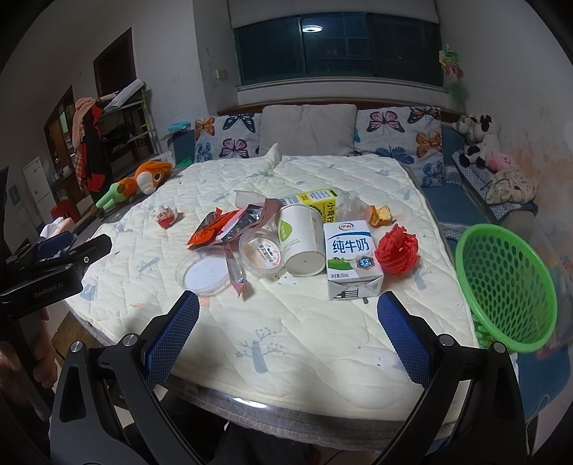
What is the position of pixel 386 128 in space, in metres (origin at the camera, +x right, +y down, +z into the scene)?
(0.555, -0.571, 1.058)

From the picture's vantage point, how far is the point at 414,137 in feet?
3.365

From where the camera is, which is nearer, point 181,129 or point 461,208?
point 461,208

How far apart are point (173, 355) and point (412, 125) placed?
1.368m

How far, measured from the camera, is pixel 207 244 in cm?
34.0

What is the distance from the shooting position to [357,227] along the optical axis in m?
0.299

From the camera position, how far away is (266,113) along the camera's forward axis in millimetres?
1267

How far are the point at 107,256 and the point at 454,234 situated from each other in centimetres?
114.0

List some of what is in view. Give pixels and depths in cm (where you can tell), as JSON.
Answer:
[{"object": "carton", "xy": [353, 259], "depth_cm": 25.2}, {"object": "red net", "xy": [398, 249]}, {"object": "green basket", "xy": [509, 283]}]

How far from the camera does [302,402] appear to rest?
6.38 inches

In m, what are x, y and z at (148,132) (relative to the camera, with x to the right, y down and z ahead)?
(-1.303, -0.920, 1.611)

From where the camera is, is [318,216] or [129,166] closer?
[318,216]

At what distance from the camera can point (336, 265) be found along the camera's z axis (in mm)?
249

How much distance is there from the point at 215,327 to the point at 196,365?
55 millimetres

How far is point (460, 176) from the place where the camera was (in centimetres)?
105.9

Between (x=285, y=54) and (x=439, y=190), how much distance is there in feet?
6.180

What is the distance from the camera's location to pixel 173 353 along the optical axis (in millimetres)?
77

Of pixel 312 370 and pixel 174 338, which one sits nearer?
pixel 174 338
